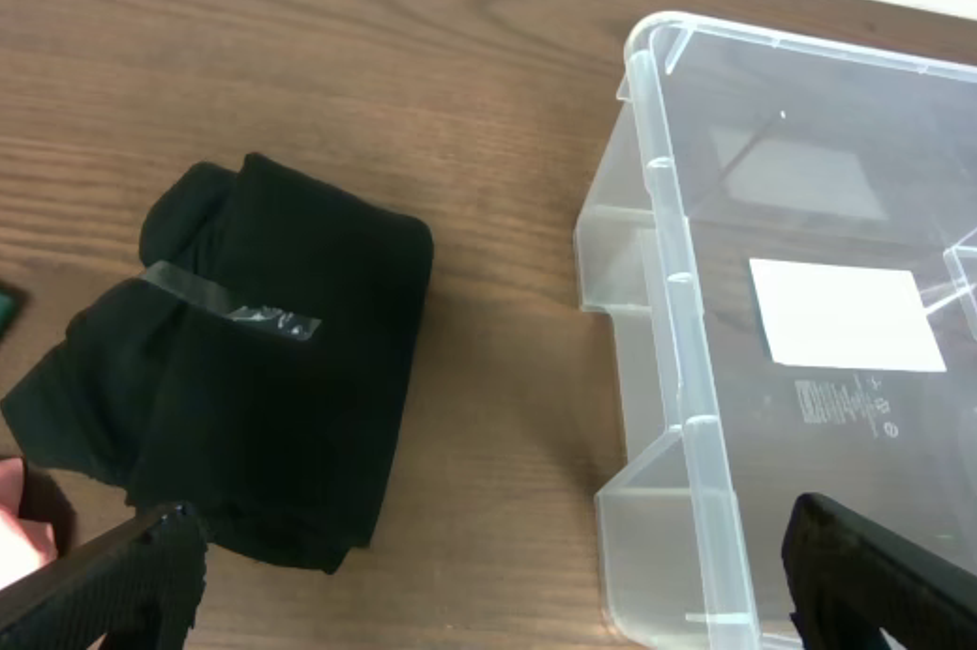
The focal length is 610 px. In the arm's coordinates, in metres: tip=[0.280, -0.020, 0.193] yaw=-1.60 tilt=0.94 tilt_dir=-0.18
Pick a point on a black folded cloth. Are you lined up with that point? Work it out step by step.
Black folded cloth: pixel (254, 378)
Where the gripper would land if it went straight down: (383, 587)
Offset right in the image: about -0.063 m
Offset up in the image: about 0.077 m
Image right, in the arm's axes = (cos(yaw), sin(yaw)) = (cos(-1.60), sin(-1.60)) = (-0.029, -1.000)
Image up, in the arm's axes = (-sin(yaw), cos(yaw)) = (1.000, -0.029)
Move = offset right * image right + offset up * image up = -0.063 * (-0.029, -1.000) + 0.077 * (1.000, -0.029) = (0.079, 0.061) m
Target = tip + move = (0.280, -0.020) + (0.079, 0.061) = (0.359, 0.041) m
Length of the move = sqrt(0.079^2 + 0.061^2) = 0.100 m
Lined up (within 0.02 m)? 0.100 >= 0.02, so no
